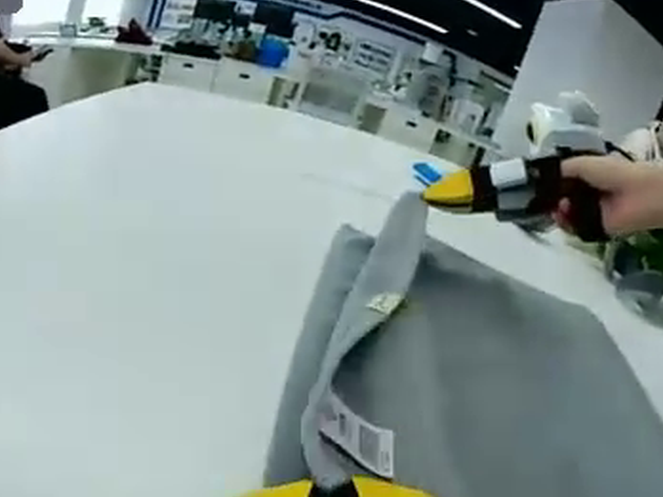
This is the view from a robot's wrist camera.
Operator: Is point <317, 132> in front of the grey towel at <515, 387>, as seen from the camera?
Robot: no
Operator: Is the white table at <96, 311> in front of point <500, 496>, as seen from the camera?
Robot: no
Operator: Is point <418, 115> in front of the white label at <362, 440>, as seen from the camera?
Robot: no
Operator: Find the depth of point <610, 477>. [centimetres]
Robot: The depth is 19.5 centimetres.
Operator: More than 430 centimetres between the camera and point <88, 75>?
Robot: no
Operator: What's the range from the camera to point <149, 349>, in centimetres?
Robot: It's about 19.5 centimetres away.
